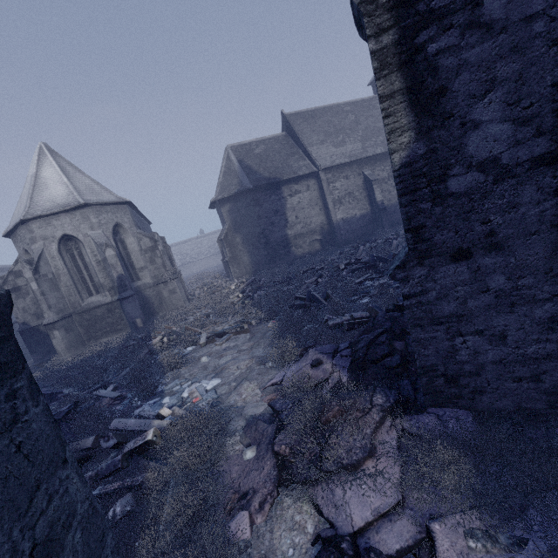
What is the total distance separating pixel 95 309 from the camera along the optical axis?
15227mm

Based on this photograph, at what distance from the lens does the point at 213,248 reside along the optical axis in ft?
241

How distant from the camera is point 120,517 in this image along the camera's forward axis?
3354 mm

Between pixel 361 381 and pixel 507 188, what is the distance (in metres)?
3.22

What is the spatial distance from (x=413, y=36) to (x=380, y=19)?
35cm

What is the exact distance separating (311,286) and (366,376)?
8174mm

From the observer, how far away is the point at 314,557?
262 centimetres

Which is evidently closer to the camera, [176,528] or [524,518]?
[524,518]

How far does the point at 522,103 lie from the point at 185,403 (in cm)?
717

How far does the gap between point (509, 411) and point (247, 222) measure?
72.2ft

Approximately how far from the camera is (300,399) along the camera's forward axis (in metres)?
4.68

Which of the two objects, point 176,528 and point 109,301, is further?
point 109,301

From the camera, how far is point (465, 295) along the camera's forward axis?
293cm

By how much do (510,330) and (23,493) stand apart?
14.3 ft

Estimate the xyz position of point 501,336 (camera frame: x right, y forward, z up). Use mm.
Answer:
(2334, 2924, -598)

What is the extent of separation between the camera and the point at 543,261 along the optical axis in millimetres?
2645

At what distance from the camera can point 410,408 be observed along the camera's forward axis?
140 inches

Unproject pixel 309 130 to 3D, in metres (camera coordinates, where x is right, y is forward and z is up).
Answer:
(2.84, 25.62, 13.65)

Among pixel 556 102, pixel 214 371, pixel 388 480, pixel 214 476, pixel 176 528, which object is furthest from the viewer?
pixel 214 371

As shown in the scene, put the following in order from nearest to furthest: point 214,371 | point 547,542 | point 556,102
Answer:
1. point 547,542
2. point 556,102
3. point 214,371

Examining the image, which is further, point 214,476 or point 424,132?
point 214,476

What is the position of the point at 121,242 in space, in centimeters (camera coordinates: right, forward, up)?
(-953, 1689, 219)

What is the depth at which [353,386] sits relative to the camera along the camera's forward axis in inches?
179
